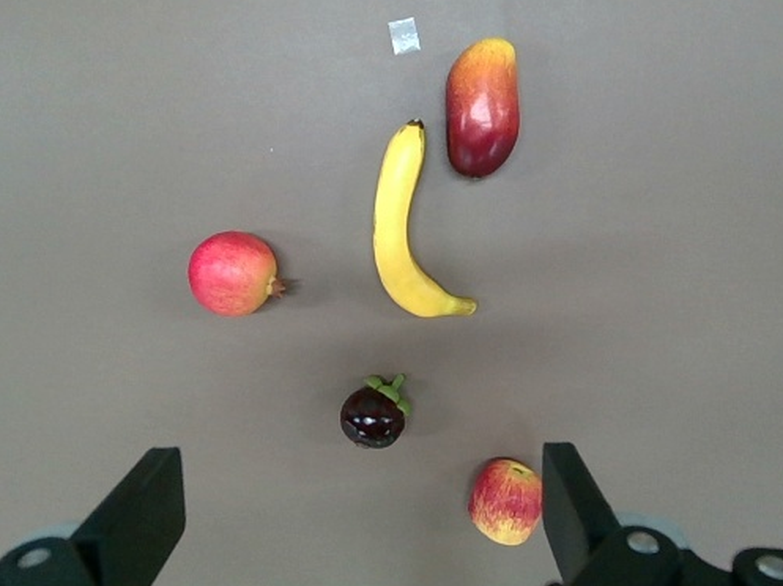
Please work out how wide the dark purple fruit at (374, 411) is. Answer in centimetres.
I'd put it at 6.4 cm.
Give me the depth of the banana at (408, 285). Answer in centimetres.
I'd say 56.1 cm.
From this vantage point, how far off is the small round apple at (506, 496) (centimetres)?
That's 56.7 cm.
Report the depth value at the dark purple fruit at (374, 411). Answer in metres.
About 0.565 m.
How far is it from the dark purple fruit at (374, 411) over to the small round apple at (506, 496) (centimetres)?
Around 14.7 cm, point to point.
